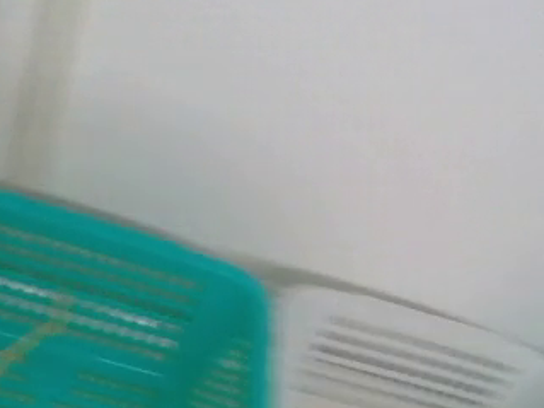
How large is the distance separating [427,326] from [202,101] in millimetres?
244

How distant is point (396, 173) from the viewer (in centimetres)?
53.4

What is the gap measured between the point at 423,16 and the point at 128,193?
26.9cm

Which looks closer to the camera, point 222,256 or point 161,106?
point 161,106

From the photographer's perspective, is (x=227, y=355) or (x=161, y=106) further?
(x=161, y=106)

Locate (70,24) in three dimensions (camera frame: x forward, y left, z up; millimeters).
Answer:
(470, 142, 125)

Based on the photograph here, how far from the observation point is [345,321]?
0.51 m

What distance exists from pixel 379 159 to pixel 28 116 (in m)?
0.28

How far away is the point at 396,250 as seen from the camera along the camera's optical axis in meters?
0.58

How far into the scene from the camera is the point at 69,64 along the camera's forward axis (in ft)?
1.60

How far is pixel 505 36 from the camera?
464 millimetres

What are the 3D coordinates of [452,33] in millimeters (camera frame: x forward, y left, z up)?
(464, -120, 113)

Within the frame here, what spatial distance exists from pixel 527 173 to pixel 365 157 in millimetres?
125

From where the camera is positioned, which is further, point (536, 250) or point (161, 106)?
point (536, 250)

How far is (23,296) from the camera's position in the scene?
0.47m

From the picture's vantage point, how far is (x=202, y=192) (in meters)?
0.56

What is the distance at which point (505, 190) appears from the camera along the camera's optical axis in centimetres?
54.1
